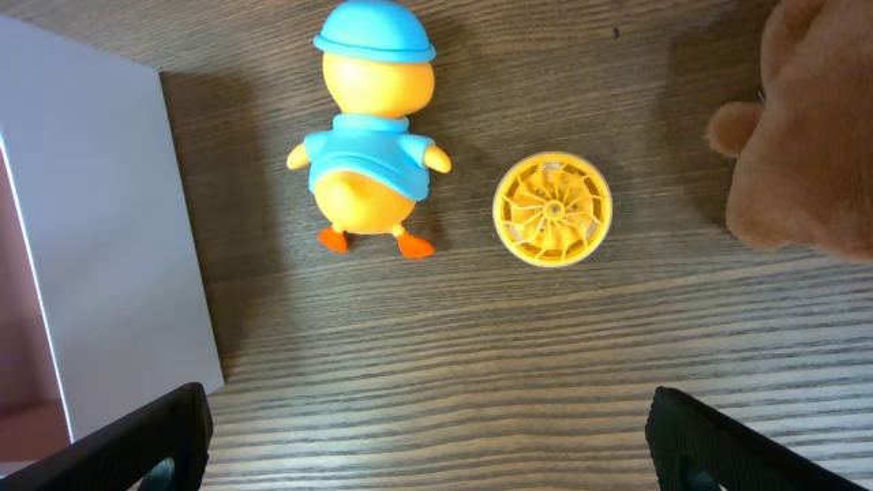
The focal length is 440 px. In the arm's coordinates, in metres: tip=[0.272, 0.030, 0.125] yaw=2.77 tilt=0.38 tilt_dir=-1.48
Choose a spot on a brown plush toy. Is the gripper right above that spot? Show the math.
Brown plush toy: at (795, 138)
Spot straight below the gripper: (480, 287)
Offset right in the image ≈ 0.113 m
Offset up in the image ≈ 0.066 m
Image right, in the arm's axes = (cos(yaw), sin(yaw)) = (cos(2.77), sin(2.77)) = (-0.932, 0.363)
Image up, in the arm's axes = (-sin(yaw), cos(yaw)) = (-0.363, -0.932)
Move = offset right × image right + offset up × image up = 0.113 × (-0.932, 0.363) + 0.066 × (-0.363, -0.932) = (-0.129, -0.020) m
Goal = tip + move = (0.272, 0.030) + (-0.129, -0.020) = (0.143, 0.010) m
Length of the move = √((-0.129)² + (-0.020)²) = 0.131 m
Lined up (within 0.02 m)? 0.131 ≥ 0.02, so no
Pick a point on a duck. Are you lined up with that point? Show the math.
Duck: at (374, 161)
Spot straight below the gripper: (480, 287)
Offset right in the image ≈ -0.043 m
Offset up in the image ≈ 0.061 m
Image right, in the arm's axes = (cos(yaw), sin(yaw)) = (cos(2.77), sin(2.77)) = (-0.932, 0.363)
Image up, in the arm's axes = (-sin(yaw), cos(yaw)) = (-0.363, -0.932)
Move = offset right × image right + offset up × image up = -0.043 × (-0.932, 0.363) + 0.061 × (-0.363, -0.932) = (0.018, -0.072) m
Goal = tip + move = (0.272, 0.030) + (0.018, -0.072) = (0.290, -0.042) m
Length of the move = √(0.018² + (-0.072)²) = 0.074 m
Lined up (within 0.02 m)? 0.074 ≥ 0.02, so no
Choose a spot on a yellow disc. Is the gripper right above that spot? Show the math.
Yellow disc: at (553, 199)
Spot straight below the gripper: (480, 287)
Offset right in the image ≈ 0.033 m
Offset up in the image ≈ 0.045 m
Image right, in the arm's axes = (cos(yaw), sin(yaw)) = (cos(2.77), sin(2.77)) = (-0.932, 0.363)
Image up, in the arm's axes = (-sin(yaw), cos(yaw)) = (-0.363, -0.932)
Move = offset right × image right + offset up × image up = 0.033 × (-0.932, 0.363) + 0.045 × (-0.363, -0.932) = (-0.047, -0.030) m
Goal = tip + move = (0.272, 0.030) + (-0.047, -0.030) = (0.225, 0.000) m
Length of the move = √((-0.047)² + (-0.030)²) = 0.056 m
Lined up (within 0.02 m)? 0.056 ≥ 0.02, so no
